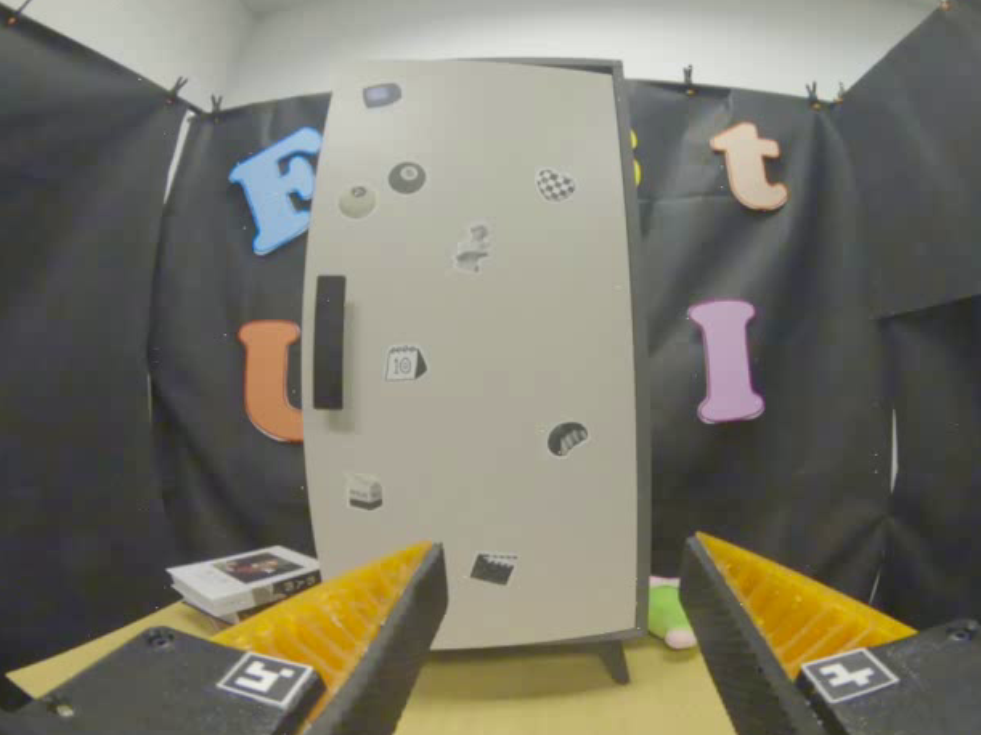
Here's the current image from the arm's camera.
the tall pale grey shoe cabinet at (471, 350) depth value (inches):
22.4
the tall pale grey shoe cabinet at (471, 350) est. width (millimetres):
371
